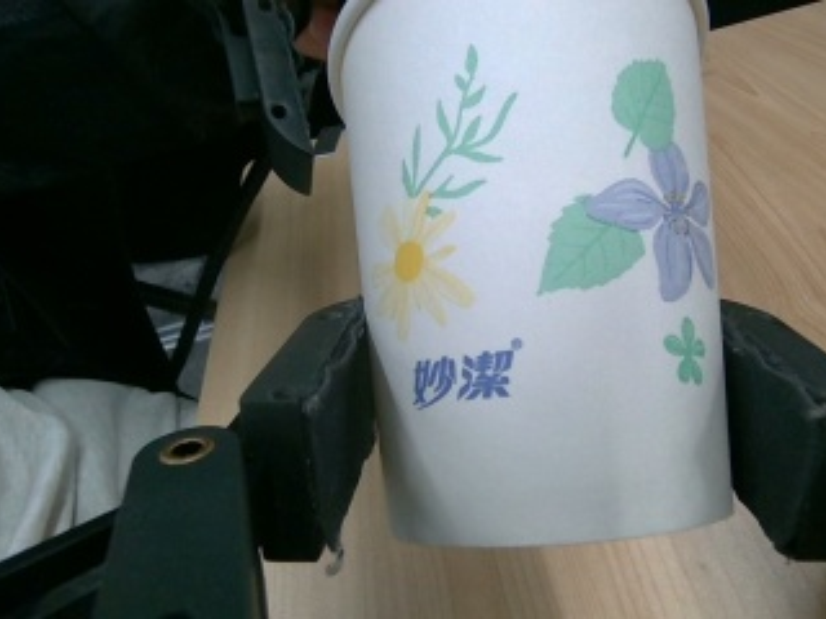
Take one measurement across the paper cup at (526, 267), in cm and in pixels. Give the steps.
Physical span ≈ 5.4 cm
Endpoints: (363, 277), (713, 257)
Apparent span = √((713 − 363)² + (277 − 257)²) = 351 px
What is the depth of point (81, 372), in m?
0.35
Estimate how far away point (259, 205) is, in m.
0.43
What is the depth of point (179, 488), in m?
0.06
